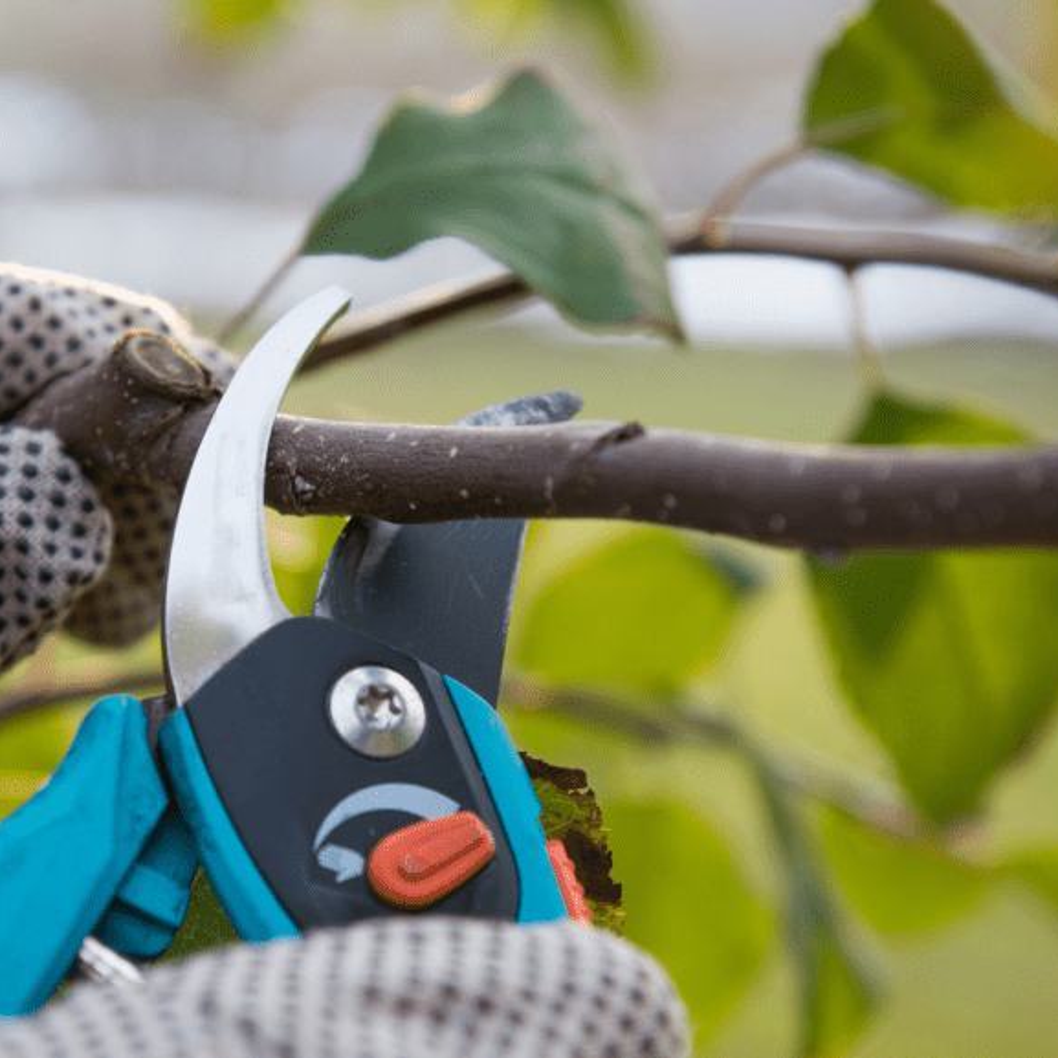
1. width check, the red lever vs 0.02 meters: is it wider
Format: JSON
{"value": false}
2. Width of the pruning shears please. I need it in metres. Format: JSON
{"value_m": 0.062}
3. What's the grasp width for the metal pivot bolt in metres? Format: JSON
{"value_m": 0.013}
4. Length of the red lever (longest side) in metres? Format: JSON
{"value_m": 0.016}
5. Please report the distance between the lens and the curved steel blade at [233, 510]. I need it in metres. Format: JSON
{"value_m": 0.192}
6. How far is the blue rubber grip at [512, 805] from me, looking through this camera in metres? Format: JSON
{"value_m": 0.187}
